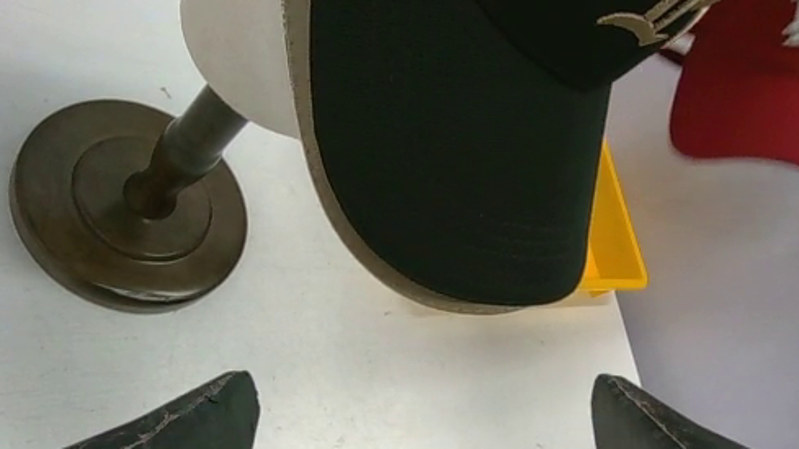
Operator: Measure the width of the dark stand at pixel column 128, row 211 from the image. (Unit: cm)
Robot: The dark stand at pixel column 128, row 211: about 15.2 centimetres.
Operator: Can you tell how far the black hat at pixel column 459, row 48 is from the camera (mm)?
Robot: 179 millimetres or so.
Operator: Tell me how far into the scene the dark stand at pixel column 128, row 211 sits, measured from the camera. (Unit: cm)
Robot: It's about 42.5 centimetres away.
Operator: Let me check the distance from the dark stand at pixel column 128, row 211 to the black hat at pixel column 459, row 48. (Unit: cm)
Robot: 32.7 centimetres or so.
